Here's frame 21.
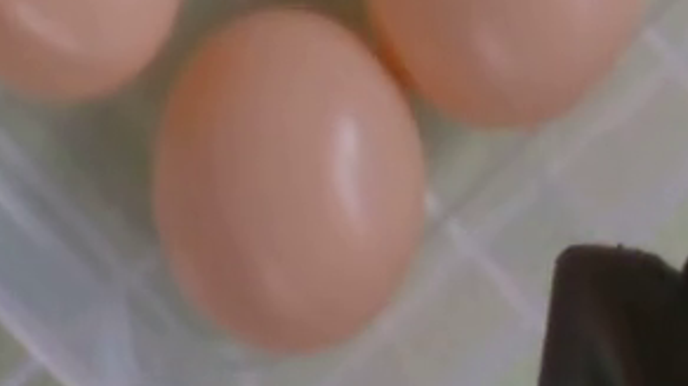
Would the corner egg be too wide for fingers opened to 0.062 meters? no
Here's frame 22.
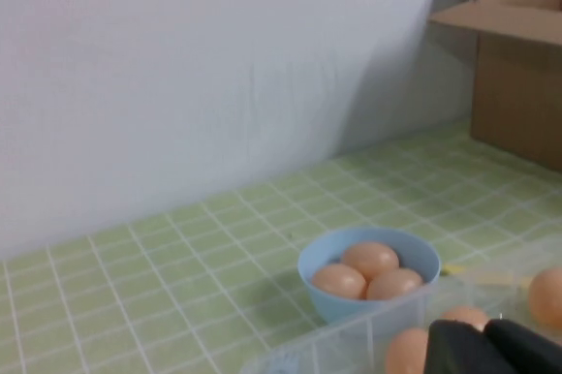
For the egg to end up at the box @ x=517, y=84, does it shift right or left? right
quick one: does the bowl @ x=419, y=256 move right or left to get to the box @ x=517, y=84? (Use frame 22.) right
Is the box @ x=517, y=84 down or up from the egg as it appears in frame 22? up
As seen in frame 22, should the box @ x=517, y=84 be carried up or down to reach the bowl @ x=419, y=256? down
